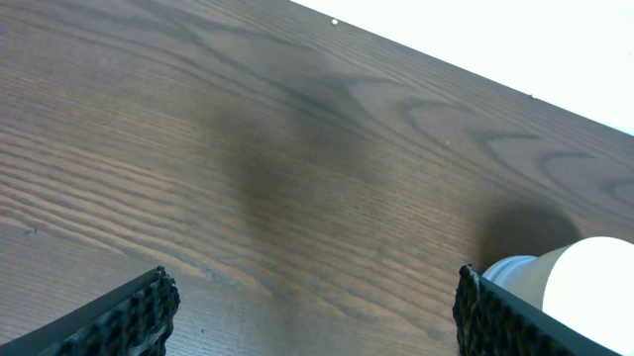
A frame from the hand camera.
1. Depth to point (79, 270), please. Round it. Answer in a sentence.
I'd estimate 27 cm.
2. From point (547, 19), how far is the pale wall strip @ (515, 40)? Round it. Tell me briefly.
Roughly 4 cm.
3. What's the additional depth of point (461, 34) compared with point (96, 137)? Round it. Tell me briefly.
About 10 cm.
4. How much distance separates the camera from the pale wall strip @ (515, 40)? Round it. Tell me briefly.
39 cm.
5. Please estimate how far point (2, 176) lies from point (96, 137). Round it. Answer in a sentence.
That's roughly 8 cm.
